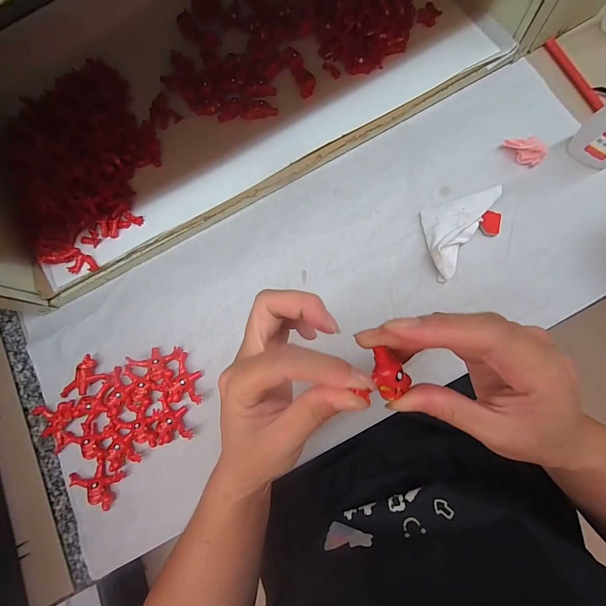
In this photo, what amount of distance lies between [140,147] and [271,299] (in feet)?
0.931

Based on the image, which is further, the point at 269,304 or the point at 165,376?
the point at 165,376

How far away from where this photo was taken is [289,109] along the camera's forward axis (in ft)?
1.091

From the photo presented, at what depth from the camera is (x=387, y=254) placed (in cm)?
31.0

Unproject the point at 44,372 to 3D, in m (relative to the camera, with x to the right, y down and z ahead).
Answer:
(-0.268, 0.072, 0.323)

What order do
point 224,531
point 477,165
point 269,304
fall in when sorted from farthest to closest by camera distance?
1. point 477,165
2. point 224,531
3. point 269,304

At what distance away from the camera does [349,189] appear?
1.075ft

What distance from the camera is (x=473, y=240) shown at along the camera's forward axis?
0.966ft

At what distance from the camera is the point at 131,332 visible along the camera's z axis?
1.053 ft

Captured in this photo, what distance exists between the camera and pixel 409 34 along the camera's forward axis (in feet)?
1.071

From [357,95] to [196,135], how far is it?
0.581 ft

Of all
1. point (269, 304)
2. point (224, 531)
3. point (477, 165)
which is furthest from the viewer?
point (477, 165)

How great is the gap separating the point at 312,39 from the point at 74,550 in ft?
1.837

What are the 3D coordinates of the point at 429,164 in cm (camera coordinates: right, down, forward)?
(13.0, -14.2, 32.1)

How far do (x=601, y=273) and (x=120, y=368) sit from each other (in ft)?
1.516

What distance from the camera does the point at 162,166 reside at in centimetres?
33.5

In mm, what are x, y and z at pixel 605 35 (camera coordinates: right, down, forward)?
(316, -279, 325)

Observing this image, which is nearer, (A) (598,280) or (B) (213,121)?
(A) (598,280)

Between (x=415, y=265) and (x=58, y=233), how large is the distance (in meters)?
0.368

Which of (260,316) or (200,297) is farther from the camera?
(200,297)

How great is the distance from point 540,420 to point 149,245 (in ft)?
1.119

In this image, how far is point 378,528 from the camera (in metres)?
0.245

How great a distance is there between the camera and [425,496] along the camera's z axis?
0.246m
